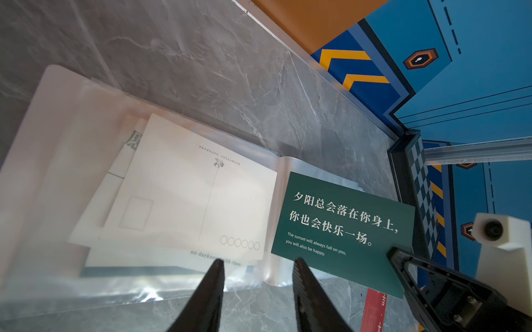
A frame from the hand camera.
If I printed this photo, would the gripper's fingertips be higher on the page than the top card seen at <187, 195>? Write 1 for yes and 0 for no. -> 0
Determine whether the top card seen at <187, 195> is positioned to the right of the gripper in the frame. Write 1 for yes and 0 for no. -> 0
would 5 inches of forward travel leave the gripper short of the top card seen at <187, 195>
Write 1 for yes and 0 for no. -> 0
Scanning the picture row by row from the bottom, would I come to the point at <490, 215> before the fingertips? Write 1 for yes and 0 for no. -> 0
